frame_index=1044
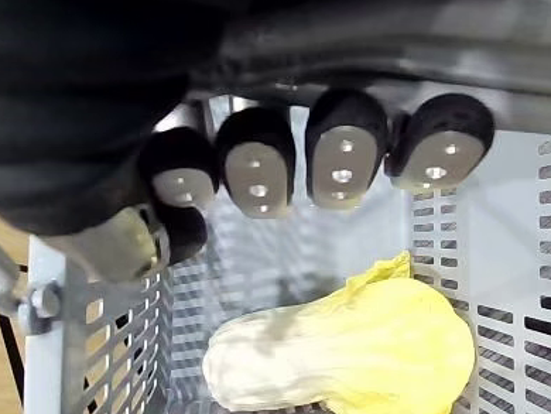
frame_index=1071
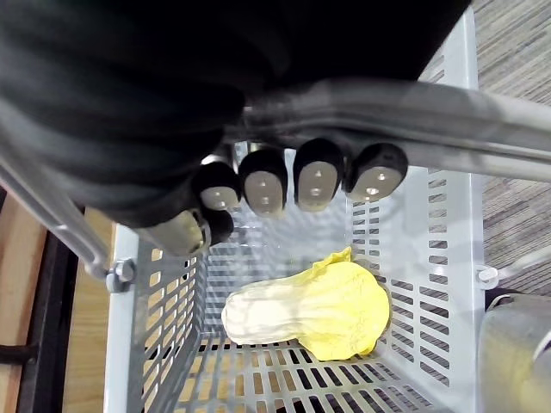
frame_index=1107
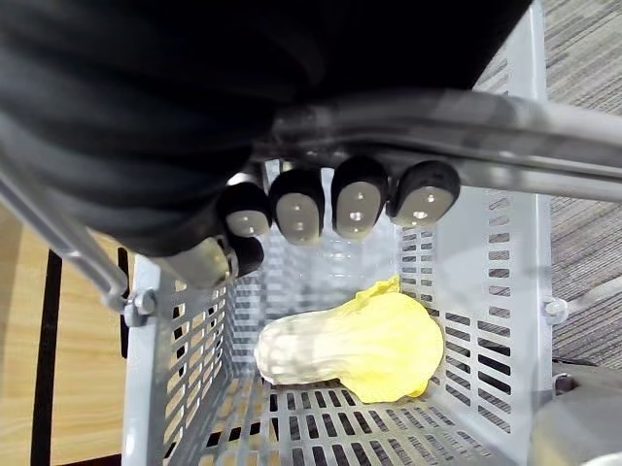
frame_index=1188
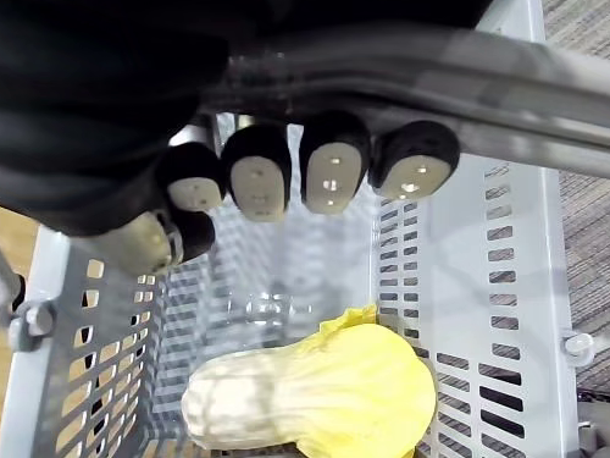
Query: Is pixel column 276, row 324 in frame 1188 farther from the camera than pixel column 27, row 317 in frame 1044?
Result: yes
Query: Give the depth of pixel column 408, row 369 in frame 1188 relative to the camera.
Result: 27 cm
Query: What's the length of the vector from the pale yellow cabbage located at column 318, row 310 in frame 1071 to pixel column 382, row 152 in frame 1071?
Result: 25 cm
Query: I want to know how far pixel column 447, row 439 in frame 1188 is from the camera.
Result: 26 cm
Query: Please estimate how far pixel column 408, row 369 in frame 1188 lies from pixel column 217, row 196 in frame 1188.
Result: 23 cm
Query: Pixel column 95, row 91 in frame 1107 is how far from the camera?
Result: 4 cm
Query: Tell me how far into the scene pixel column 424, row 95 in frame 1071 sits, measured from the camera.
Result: 7 cm
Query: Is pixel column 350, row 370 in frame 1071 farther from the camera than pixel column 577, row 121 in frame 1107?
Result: yes
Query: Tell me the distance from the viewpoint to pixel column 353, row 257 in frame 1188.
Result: 37 cm
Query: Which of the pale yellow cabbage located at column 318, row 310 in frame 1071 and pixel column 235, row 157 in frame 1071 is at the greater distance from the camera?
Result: the pale yellow cabbage located at column 318, row 310 in frame 1071
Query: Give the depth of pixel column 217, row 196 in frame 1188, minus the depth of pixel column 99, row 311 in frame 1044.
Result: -10 cm
